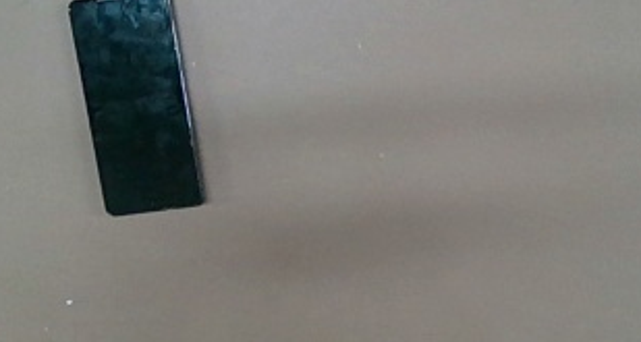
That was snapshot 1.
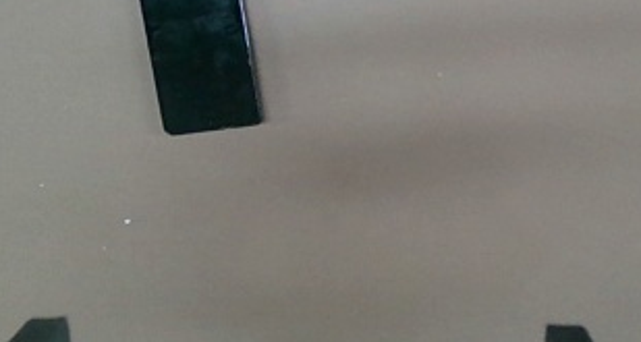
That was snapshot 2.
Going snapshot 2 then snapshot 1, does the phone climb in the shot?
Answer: no
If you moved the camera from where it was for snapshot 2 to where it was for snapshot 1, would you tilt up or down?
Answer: up
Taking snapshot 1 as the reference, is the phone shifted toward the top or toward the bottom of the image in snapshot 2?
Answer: toward the top
